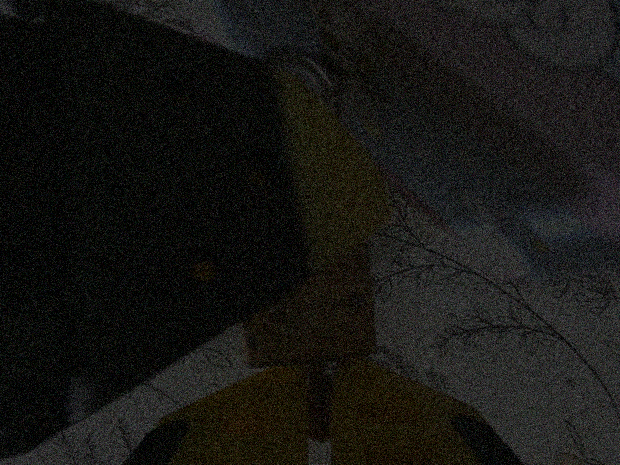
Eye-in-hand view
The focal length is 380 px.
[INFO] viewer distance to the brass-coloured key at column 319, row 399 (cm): 8.4
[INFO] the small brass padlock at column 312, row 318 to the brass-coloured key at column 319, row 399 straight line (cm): 2.0
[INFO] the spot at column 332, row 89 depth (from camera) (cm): 10.0
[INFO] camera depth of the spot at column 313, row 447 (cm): 12.4
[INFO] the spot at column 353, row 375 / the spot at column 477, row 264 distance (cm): 7.6
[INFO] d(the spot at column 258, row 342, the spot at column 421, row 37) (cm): 6.8
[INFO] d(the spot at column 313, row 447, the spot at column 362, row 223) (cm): 9.0
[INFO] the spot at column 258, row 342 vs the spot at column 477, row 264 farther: spot at column 477, row 264
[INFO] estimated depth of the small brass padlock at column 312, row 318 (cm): 7.9
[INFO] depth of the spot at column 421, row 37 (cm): 7.2
